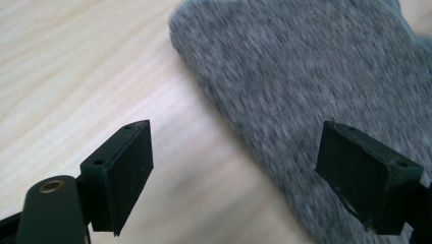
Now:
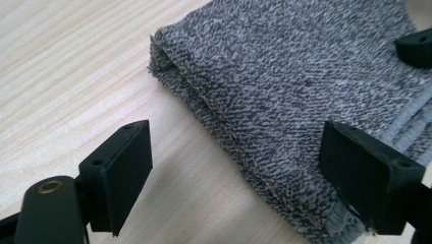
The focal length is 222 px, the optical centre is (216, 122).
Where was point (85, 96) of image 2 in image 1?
[188, 149]
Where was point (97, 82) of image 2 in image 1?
[199, 135]
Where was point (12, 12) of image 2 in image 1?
[116, 56]
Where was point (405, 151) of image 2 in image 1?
out of view
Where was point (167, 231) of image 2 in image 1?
out of view
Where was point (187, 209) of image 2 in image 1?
out of view
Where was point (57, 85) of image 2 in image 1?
[161, 136]
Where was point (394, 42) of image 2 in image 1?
moved
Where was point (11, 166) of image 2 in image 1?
hidden
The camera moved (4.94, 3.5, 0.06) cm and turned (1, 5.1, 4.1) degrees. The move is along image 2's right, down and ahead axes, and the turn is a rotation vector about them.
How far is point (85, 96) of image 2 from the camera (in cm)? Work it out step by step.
Match in image 1: (188, 149)
Lens distortion: small
With the camera's turn undone = (188, 149) rotated by (-1, -5.1, -4.1) degrees = (170, 156)
Shift in x = 170 - 85 = 85 px
Pixels from centre = 170 - 216 = -46 px
Depth = (focal length * move right - pixels from centre * move ahead) / shift = (222 * 4.94 - (-46) * 0.06) / 85 = (1096.68 - (-2.76)) / 85 = 1099.44 / 85 = 12.9 cm
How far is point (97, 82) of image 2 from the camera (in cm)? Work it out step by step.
Match in image 1: (199, 135)
Lens distortion: small
With the camera's turn undone = (199, 135) rotated by (-1, -5.1, -4.1) degrees = (180, 141)
Shift in x = 180 - 97 = 83 px
Pixels from centre = 180 - 216 = -36 px
Depth = (focal length * move right - pixels from centre * move ahead) / shift = (222 * 4.94 - (-36) * 0.06) / 83 = (1096.68 - (-2.16)) / 83 = 1098.84 / 83 = 13.2 cm
